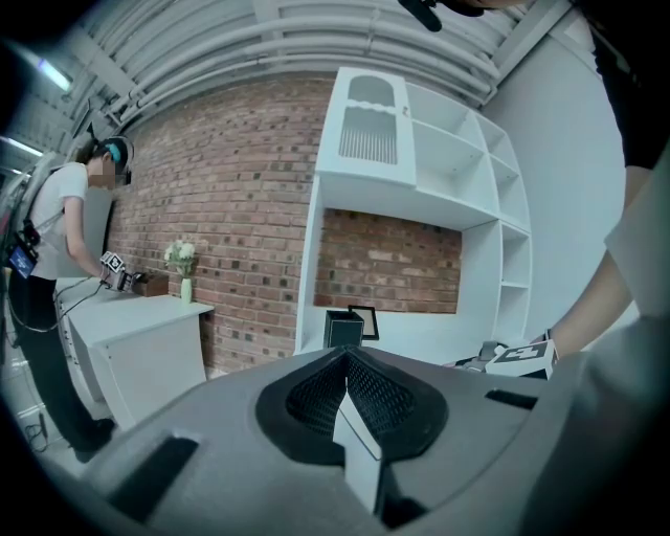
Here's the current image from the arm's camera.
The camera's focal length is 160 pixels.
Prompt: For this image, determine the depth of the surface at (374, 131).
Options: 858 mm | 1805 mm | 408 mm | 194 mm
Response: 408 mm

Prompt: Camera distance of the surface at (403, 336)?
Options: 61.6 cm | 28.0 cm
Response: 61.6 cm

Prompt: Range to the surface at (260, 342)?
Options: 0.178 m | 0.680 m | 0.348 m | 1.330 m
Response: 0.680 m

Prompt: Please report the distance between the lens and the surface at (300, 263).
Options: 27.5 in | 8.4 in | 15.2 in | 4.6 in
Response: 27.5 in

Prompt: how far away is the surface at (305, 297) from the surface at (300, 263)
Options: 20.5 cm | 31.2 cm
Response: 31.2 cm

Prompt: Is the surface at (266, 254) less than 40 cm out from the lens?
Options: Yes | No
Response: No

